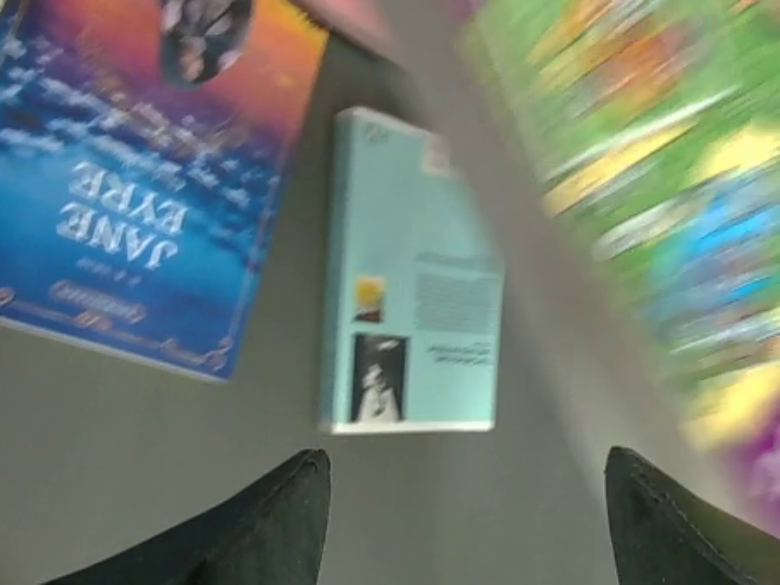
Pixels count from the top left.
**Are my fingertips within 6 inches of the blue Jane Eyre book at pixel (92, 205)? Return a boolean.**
False

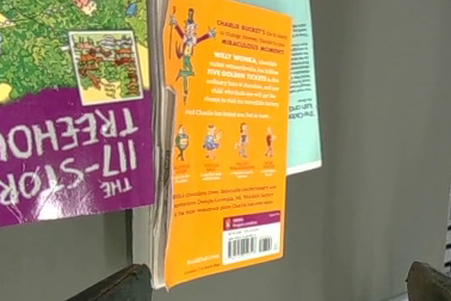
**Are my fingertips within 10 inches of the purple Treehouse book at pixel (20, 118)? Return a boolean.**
True

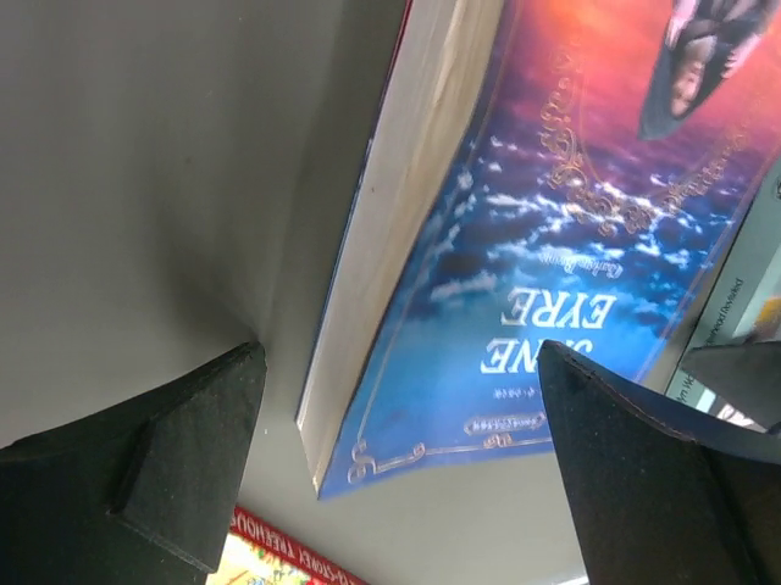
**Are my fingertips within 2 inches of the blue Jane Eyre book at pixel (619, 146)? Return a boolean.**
False

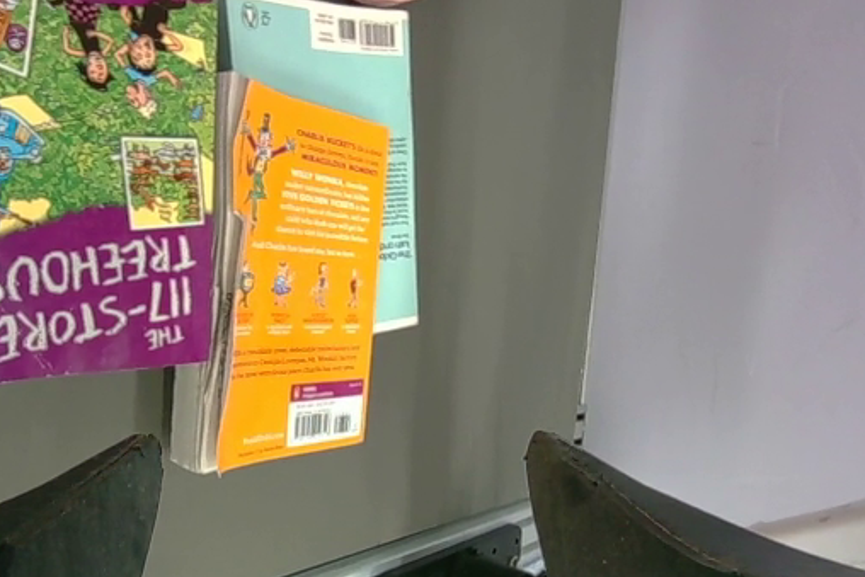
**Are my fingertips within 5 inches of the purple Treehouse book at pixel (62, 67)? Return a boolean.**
False

